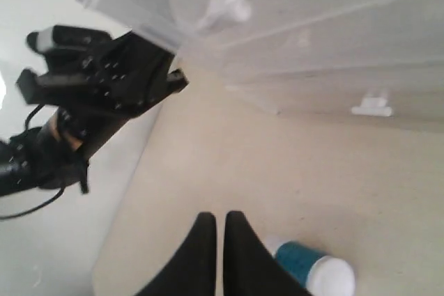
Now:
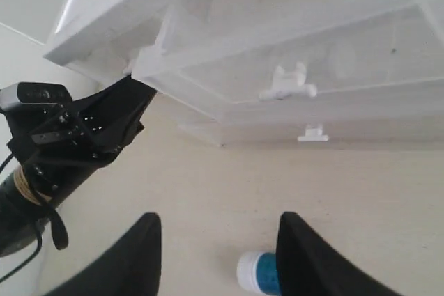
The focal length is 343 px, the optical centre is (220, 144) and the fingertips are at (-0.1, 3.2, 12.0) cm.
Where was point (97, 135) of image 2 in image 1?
[114, 84]
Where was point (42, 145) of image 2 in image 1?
[47, 86]
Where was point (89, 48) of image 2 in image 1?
out of view
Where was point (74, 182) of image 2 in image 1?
[104, 131]
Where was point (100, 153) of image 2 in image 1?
[123, 104]
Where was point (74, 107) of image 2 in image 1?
[97, 52]
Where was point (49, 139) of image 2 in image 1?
[56, 82]
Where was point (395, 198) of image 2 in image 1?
out of view
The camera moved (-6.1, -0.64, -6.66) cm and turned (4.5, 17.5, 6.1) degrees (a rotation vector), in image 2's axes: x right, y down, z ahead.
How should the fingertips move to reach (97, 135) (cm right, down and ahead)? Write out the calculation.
Match in image 1: (114, 84)
Lens distortion: small
Corrected for the turn = (114, 84) rotated by (-4.5, -17.5, -6.1) degrees = (-21, 124)
Shift in x = -21 - 97 = -118 px
Pixels from centre = -21 - 220 = -241 px
Depth = (focal length · move right - pixels from centre · move ahead) / shift = (343 · (-6.1) - (-241) · (-6.66)) / (-118) = (-2092.3 - 1605.06) / (-118) = -3697.36 / (-118) = 31.3 cm
Right of the camera = (x - centre x) · depth / focal length = (97 - 220) · 31.3 / 343 = -11.2 cm
Down from the camera = (y - centre y) · depth / focal length = (135 - 144) · 31.3 / 343 = -0.8 cm
Offset = (right, down, depth) - fingertips = (-11.2, -0.8, 31.3) - (-0.1, 3.2, 12.0) = (-11.1, -4.0, 19.3) cm
Is that point where the fingertips would close? no
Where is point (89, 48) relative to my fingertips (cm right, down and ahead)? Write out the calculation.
Match in image 1: out of view, so can't triangulate
Estimated depth ≈ 28.9 cm
Right of the camera = (x - centre x) · depth / focal length = (89 - 220) · 28.9 / 343 = -11.0 cm
Down from the camera = (y - centre y) · depth / focal length = (48 - 144) · 28.9 / 343 = -8.1 cm
Offset = (right, down, depth) - fingertips = (-11.0, -8.1, 28.9) - (-0.1, 3.2, 12.0) = (-10.9, -11.3, 16.9) cm
Is that point where the fingertips would close? no
